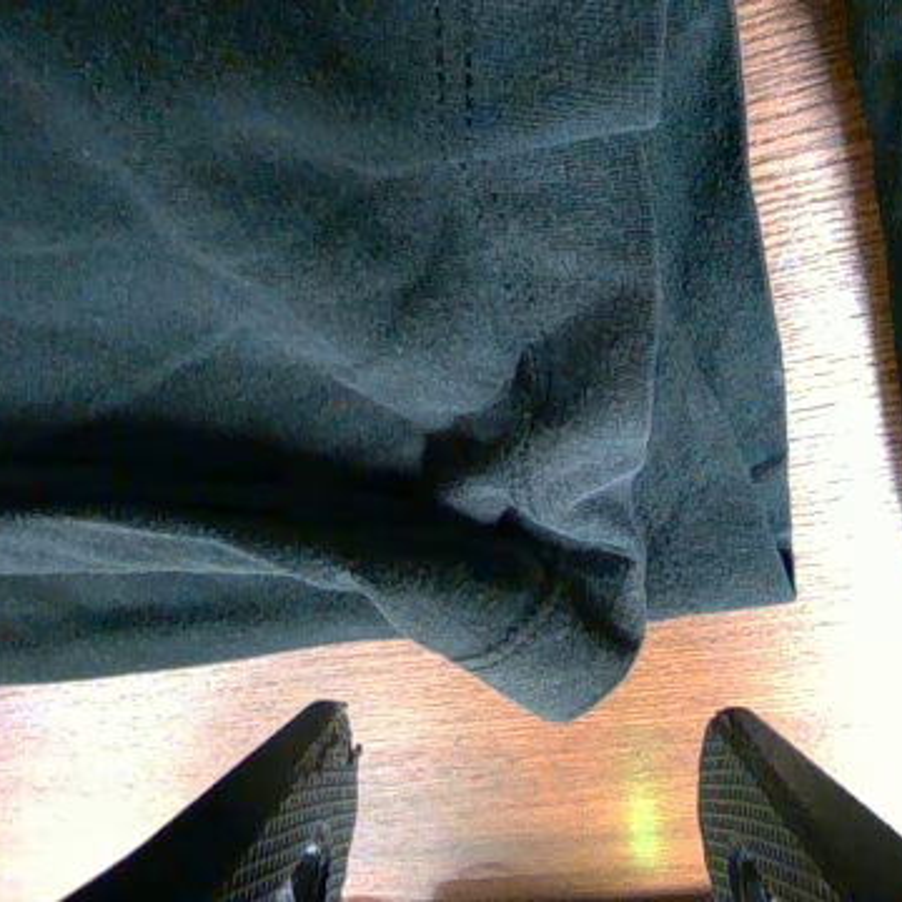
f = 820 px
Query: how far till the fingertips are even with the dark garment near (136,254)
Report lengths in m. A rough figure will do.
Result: 0.07m
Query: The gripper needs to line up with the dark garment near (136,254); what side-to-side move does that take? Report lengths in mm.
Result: left 66mm
